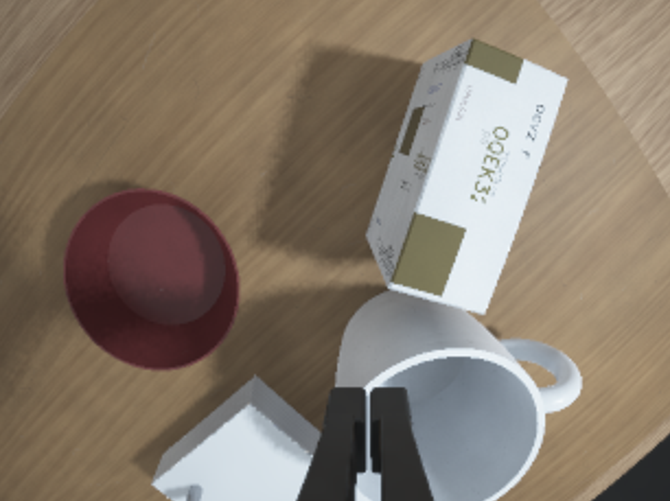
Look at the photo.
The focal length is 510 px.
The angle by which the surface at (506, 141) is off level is 0°.
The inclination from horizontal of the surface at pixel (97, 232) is 69°.
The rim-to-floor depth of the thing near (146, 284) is 1 in.
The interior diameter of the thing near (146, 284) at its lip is 3 in.
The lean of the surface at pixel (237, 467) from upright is 90°.
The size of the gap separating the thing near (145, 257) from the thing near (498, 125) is 2 in.
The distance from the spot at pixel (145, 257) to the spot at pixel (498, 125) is 6 in.
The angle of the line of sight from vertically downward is 15°.
